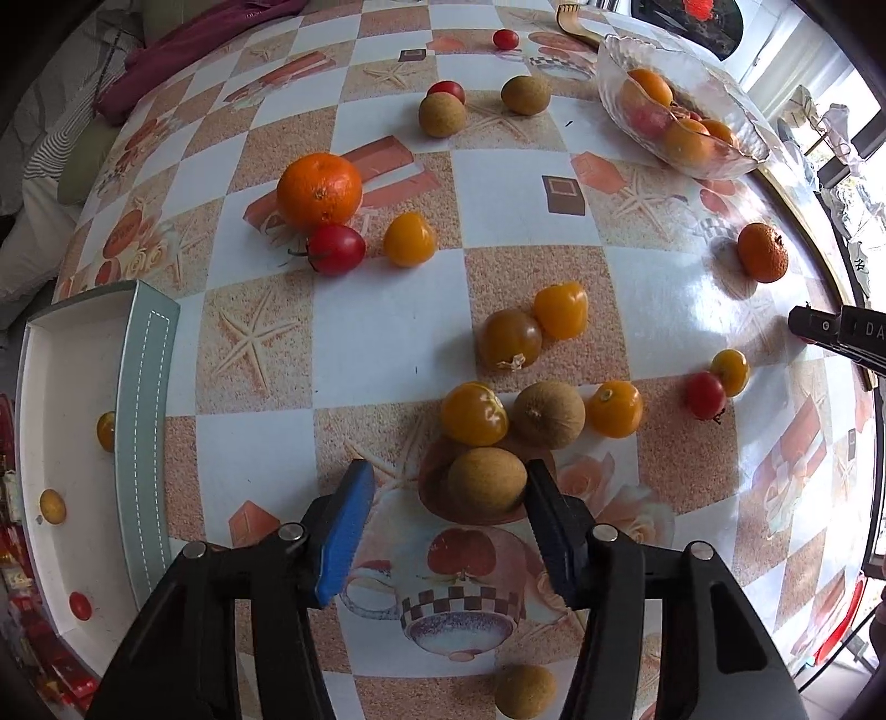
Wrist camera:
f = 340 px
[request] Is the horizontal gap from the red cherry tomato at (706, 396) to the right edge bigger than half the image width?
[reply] no
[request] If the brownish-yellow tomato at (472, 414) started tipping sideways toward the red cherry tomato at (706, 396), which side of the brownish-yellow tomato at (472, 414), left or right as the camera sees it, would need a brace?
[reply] right
